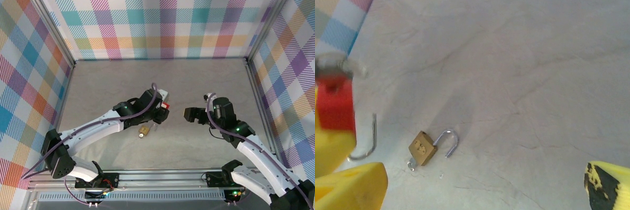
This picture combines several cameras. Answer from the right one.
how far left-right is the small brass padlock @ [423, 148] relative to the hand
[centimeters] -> 10.1 centimeters left
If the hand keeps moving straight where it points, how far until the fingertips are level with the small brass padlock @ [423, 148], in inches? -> approximately 8.1 inches
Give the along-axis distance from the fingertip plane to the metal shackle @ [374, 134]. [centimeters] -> approximately 30.5 centimeters
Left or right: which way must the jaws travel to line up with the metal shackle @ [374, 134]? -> left
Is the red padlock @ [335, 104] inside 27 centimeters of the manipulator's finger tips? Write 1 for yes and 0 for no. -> 1
